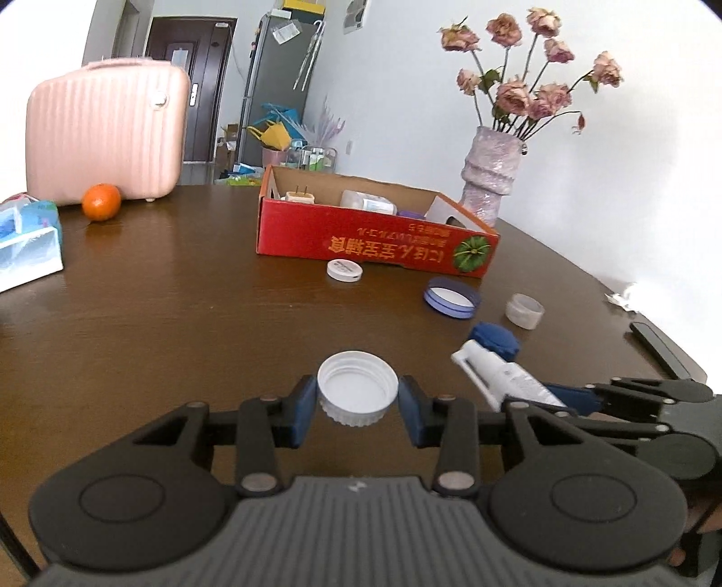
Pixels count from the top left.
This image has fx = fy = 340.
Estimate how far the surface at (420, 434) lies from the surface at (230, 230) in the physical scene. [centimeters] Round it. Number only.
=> 41
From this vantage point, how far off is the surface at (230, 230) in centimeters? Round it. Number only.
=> 44
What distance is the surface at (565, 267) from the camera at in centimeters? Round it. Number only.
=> 69
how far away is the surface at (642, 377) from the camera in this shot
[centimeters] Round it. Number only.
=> 34
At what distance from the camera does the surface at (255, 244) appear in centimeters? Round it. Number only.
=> 42
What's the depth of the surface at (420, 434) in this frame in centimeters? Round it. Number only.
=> 10
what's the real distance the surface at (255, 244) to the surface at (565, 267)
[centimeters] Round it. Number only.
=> 68
